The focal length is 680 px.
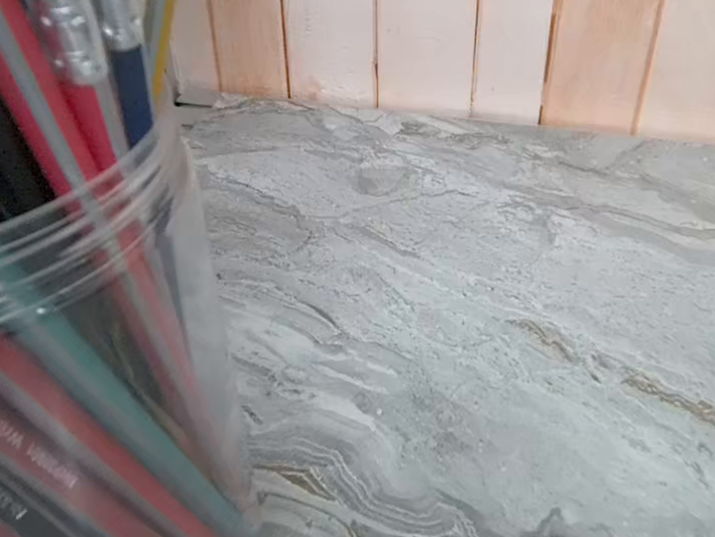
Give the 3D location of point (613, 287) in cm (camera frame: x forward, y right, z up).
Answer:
(31.2, 12.2, -0.8)

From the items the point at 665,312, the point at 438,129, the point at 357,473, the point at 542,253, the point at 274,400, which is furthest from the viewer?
the point at 438,129

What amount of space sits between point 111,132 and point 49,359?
3.8 centimetres

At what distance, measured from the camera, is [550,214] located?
1.179ft

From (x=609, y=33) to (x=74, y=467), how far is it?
41.0 cm

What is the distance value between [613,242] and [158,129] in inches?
10.74

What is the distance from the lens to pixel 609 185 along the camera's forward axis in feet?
1.238

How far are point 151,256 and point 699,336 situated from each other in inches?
9.65

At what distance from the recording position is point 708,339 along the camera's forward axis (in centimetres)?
28.4

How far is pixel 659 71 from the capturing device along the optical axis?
1.429 feet

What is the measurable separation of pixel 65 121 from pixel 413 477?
0.582ft

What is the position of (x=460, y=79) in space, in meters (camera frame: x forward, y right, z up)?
(0.474, 0.074, 0.126)

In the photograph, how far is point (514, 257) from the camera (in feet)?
1.091

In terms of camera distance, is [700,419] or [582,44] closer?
[700,419]

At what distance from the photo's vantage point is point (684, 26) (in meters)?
0.417

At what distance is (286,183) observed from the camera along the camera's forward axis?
1.283 ft

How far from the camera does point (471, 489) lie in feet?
0.778

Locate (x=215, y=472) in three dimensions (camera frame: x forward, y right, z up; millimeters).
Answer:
(179, -35, -48)

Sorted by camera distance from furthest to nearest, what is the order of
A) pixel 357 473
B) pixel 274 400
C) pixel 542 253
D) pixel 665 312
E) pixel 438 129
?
pixel 438 129 > pixel 542 253 > pixel 665 312 > pixel 274 400 > pixel 357 473

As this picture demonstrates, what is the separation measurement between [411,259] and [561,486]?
0.432ft

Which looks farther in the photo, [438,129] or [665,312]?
[438,129]

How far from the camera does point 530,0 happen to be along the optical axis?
0.433 meters
